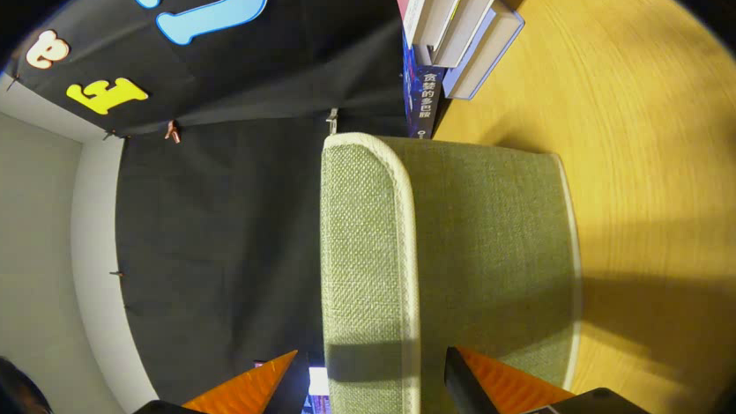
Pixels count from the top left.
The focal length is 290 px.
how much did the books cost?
i can't tell the price of the books from a photo.

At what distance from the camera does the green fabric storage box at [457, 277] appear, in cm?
16.9 centimetres

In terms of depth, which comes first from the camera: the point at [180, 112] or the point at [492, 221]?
The point at [492, 221]

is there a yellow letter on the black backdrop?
yes, there's a yellow letter on it.

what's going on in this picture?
a gripper with orange fingers is reaching toward a green fabric box on a wooden surface, with some books beside it and a black cloth with colorful letters behind.

